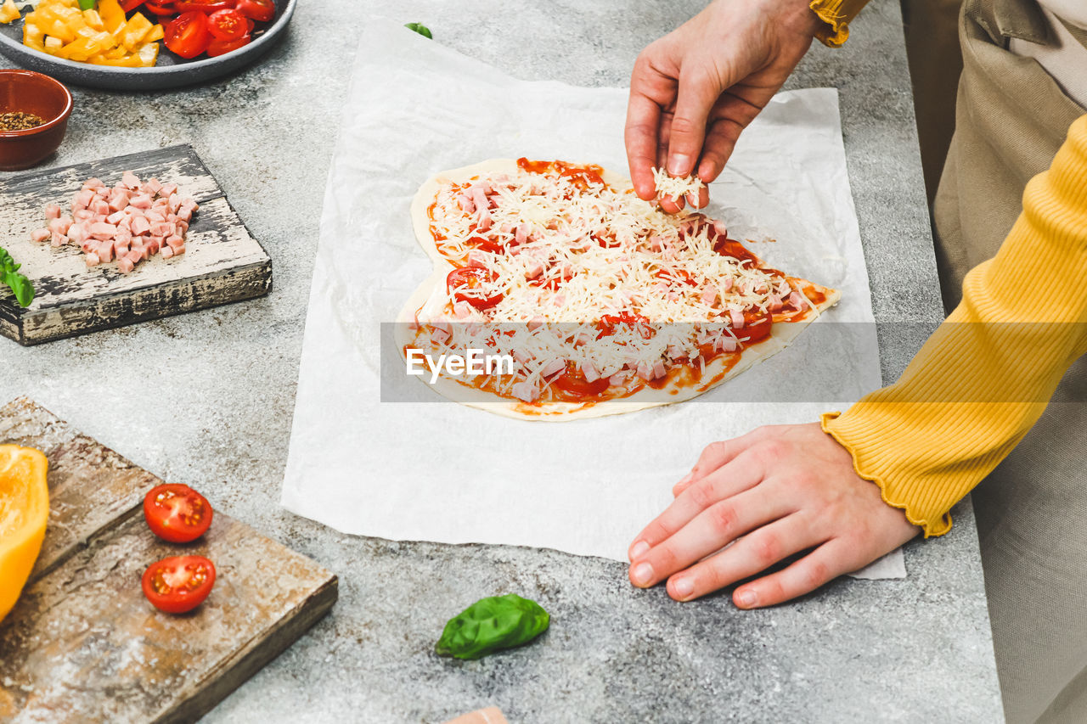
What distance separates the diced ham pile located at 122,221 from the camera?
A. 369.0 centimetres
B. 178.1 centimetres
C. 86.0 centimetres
C.
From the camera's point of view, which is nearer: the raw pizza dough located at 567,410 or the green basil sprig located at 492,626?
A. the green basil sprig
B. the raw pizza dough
A.
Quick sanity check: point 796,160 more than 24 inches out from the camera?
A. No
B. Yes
B.
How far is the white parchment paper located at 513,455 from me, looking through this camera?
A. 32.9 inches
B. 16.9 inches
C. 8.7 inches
A.
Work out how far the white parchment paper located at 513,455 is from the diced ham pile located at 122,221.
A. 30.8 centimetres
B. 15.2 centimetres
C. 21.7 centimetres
A.
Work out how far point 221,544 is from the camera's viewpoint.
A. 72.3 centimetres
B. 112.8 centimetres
A.
